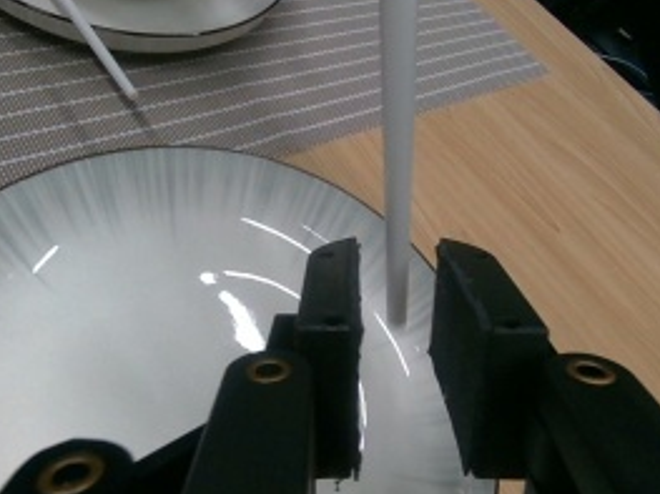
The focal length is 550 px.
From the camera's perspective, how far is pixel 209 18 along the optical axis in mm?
301

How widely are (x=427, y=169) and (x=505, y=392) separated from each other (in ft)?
0.756

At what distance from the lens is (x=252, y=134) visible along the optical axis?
27.2cm

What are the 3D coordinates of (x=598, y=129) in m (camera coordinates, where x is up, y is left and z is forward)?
(0.081, -0.184, 0.371)

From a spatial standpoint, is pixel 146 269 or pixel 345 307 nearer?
pixel 345 307

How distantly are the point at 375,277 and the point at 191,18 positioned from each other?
0.187 m

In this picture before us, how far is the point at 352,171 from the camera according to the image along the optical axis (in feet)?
0.912

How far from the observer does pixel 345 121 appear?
0.298 meters

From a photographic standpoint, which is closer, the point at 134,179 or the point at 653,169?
the point at 134,179

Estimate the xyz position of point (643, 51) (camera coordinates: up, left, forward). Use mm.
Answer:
(607, -973, 1674)

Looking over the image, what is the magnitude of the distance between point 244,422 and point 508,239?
24.5cm

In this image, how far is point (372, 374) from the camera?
0.198 metres

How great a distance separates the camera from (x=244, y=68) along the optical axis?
0.981 ft

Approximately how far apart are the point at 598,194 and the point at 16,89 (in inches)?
12.43

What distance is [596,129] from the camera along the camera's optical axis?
370 millimetres

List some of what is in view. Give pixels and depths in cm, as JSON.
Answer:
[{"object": "plate", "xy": [1, 339], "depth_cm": 16.6}, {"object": "wooden table", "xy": [616, 214], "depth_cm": 32.2}]

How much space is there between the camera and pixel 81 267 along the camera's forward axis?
18.6 centimetres

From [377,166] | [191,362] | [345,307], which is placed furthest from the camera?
[377,166]
